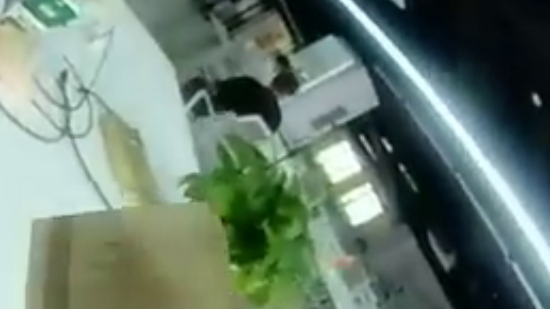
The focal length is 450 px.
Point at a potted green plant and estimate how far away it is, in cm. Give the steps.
Pixel: (248, 190)
Edges: (220, 151), (301, 296)
Size in pixels = √((301 - 220)² + (296 - 151)²) = 166 px
Actual size ≈ 33.3 cm
Distance from the camera = focal length · actual size / size in pixels = 450 · 33.3 / 166 = 90.3 cm
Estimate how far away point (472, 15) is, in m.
3.145
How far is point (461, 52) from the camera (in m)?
3.584
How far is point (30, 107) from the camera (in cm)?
71.9
